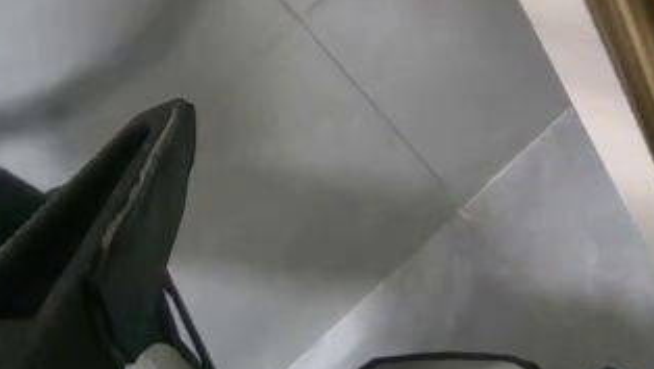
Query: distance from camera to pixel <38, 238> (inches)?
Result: About 3.5 inches.
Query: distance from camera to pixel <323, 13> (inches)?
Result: About 25.7 inches.
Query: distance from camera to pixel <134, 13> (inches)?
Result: About 23.8 inches.
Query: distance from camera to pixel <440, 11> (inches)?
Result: About 27.1 inches.
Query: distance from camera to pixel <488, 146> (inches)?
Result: About 32.6 inches.
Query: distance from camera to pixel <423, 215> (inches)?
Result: About 34.1 inches.
